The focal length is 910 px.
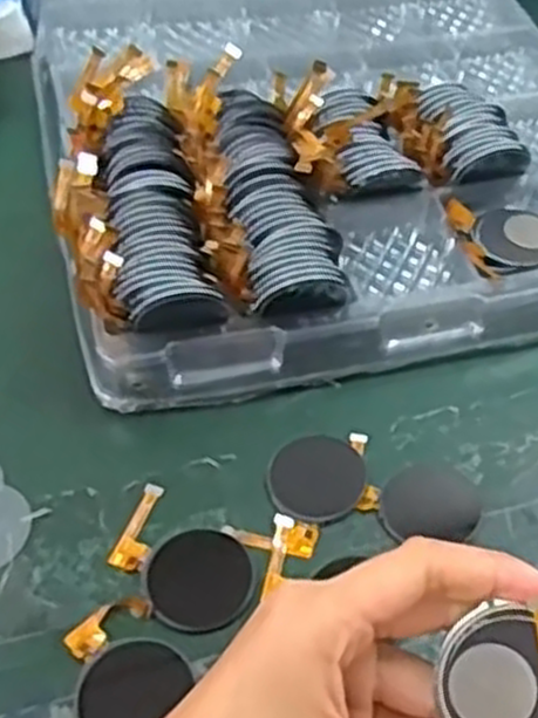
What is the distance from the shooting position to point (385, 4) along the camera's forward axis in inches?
23.76

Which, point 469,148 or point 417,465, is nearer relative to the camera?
point 417,465

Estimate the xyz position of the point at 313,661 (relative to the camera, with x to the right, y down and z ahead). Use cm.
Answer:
(1.2, 8.0, 24.2)

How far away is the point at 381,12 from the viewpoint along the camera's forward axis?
1.959 ft

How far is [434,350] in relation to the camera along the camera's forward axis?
0.418 metres

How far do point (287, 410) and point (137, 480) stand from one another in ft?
0.235

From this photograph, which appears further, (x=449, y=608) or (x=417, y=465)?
(x=417, y=465)

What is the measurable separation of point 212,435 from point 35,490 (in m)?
0.074

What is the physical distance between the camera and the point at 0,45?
566 millimetres

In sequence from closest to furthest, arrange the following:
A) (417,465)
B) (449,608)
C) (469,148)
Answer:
(449,608)
(417,465)
(469,148)

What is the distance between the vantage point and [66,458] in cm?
39.2

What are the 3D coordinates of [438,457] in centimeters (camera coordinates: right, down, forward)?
(7.4, 4.3, 38.9)

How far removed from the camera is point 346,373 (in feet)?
1.359

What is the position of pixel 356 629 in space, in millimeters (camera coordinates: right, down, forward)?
(24, 74, 247)

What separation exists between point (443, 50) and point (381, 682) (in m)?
0.415

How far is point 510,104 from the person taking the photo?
1.764ft

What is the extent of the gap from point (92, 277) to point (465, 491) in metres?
0.178

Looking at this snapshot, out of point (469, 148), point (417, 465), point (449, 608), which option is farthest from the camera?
point (469, 148)

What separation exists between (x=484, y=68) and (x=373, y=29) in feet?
0.253

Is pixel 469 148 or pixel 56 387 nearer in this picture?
pixel 56 387

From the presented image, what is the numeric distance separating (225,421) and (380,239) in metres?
0.133

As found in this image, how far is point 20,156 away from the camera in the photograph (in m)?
0.518

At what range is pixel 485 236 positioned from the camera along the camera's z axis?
0.447 m
